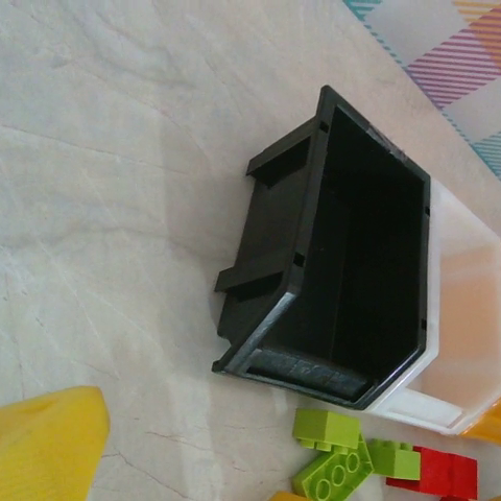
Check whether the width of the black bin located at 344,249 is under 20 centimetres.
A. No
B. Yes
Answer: B. Yes
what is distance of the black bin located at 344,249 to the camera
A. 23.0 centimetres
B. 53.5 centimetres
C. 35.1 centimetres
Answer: C. 35.1 centimetres
